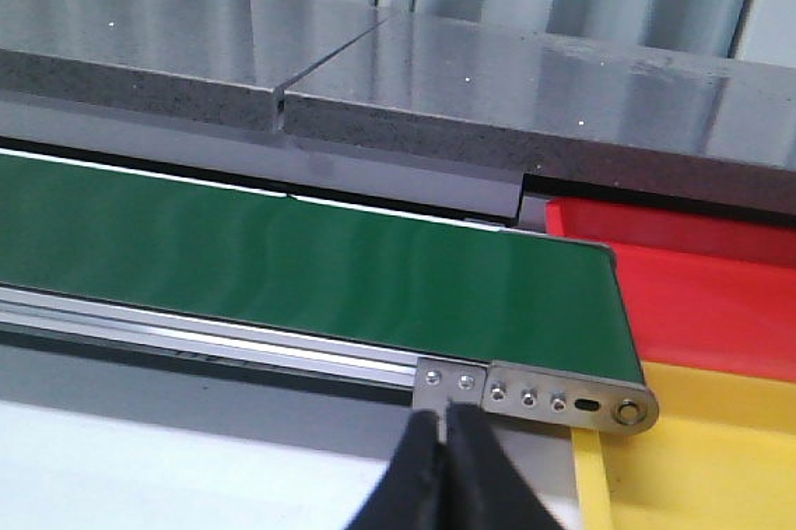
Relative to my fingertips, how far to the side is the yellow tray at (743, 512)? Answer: 15cm to the right
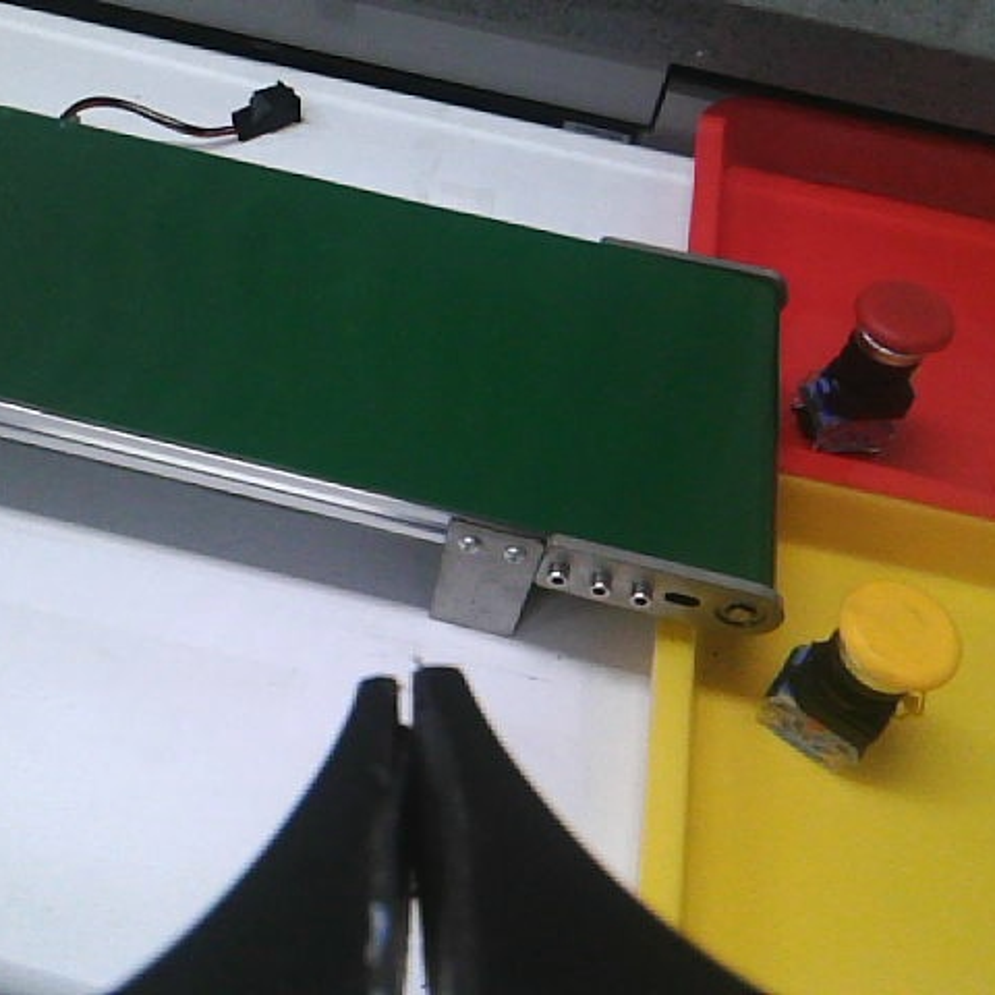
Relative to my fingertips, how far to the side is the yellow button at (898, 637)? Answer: 15cm to the right
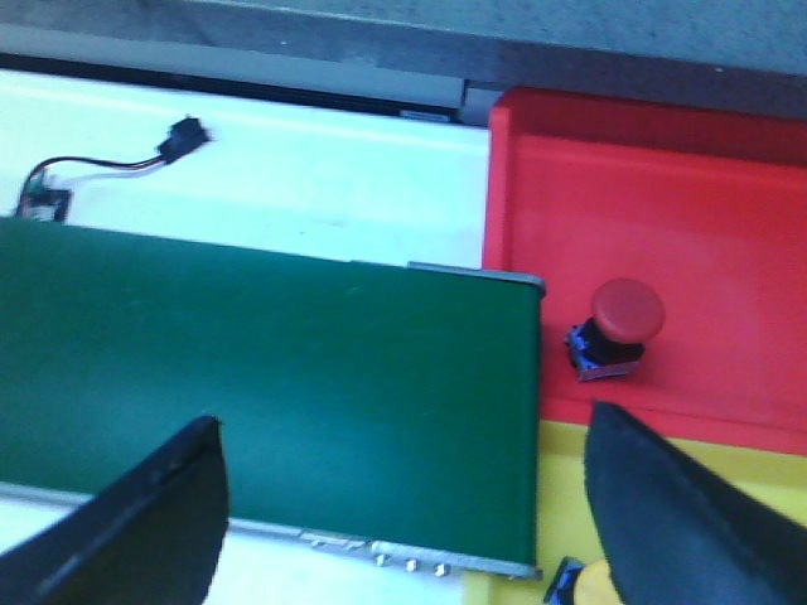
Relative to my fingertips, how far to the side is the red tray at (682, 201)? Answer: 20cm to the right
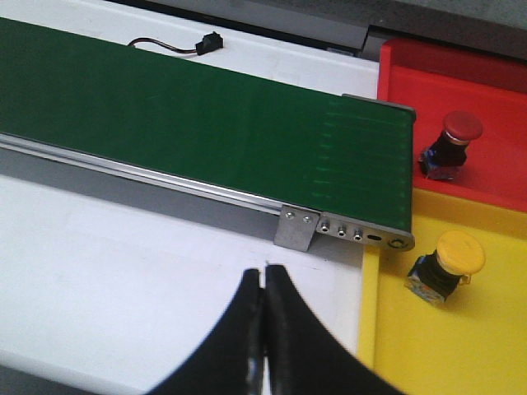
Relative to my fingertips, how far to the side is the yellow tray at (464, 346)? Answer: 17cm to the right
